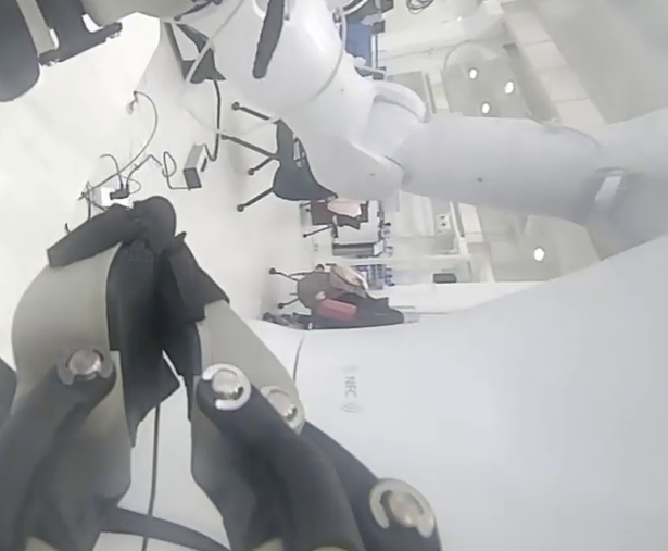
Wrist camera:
Question: What distance separates pixel (478, 542) from the camera in centimetres? Round it. Format: JSON
Answer: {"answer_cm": 32}

Question: Pick the nearer of pixel (582, 349) and pixel (172, 333). Format: JSON
Answer: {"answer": "pixel (172, 333)"}

Question: How far from the camera would you say pixel (644, 80) is in centimetres? Round it. Format: JSON
Answer: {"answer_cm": 521}

Question: Work out how far pixel (49, 48) is from the camera's viewpoint. Give it in centimetres. Round it. Format: JSON
Answer: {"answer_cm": 17}

Question: In this picture, how far from the camera is pixel (603, 428) in centimetres? Round it. Format: JSON
Answer: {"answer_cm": 33}

Question: How far is pixel (172, 333) from pixel (582, 349) in centimetres? Round it. Format: JSON
Answer: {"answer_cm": 31}

Question: From this vantage point, how far off is pixel (169, 152) in centimetres? Round it. Format: JSON
Answer: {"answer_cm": 213}

Question: Taking depth into account, what's the distance between pixel (478, 542) and pixel (49, 48) in centimetres? Round it. Format: JSON
Answer: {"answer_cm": 35}

